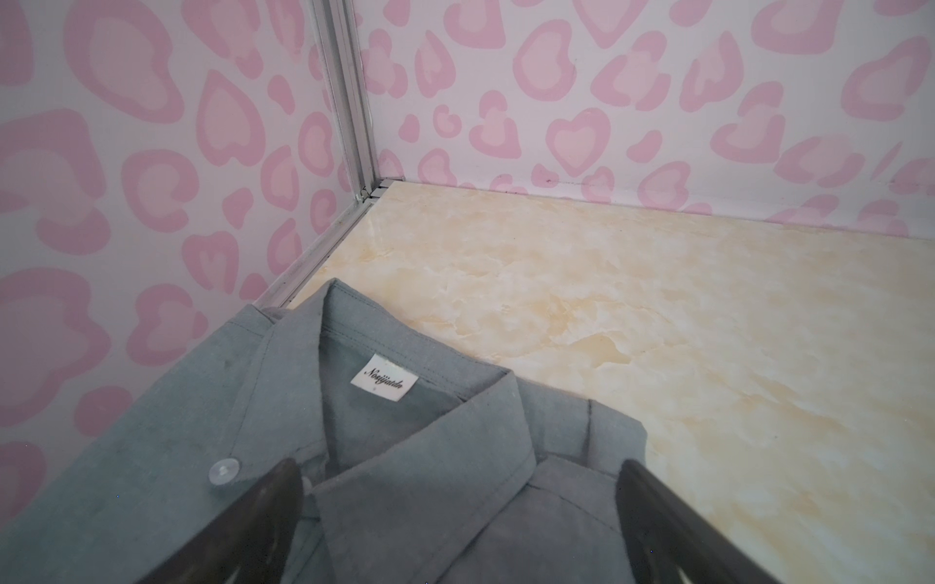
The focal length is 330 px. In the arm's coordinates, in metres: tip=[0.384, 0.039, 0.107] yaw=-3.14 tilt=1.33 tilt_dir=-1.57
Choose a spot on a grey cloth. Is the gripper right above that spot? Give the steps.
Grey cloth: at (462, 479)
Spot straight below the gripper: (453, 550)
Gap right in the image ≈ 0.004 m
Gap up in the image ≈ 0.026 m
Image right, in the arm's axes = (cos(yaw), sin(yaw)) = (cos(-3.14), sin(-3.14)) = (-1.000, -0.002)
Image up, in the arm's axes = (-sin(yaw), cos(yaw)) = (0.002, -1.000)
Move = gap right × image right + gap up × image up = 0.004 × (-1.000, -0.002) + 0.026 × (0.002, -1.000) = (-0.004, -0.026) m
Target = tip + move = (0.384, 0.039) + (-0.004, -0.026) = (0.380, 0.013) m
Length of the move = √((-0.004)² + (-0.026)²) = 0.026 m
Lined up (within 0.02 m)? 0.026 ≥ 0.02, so no
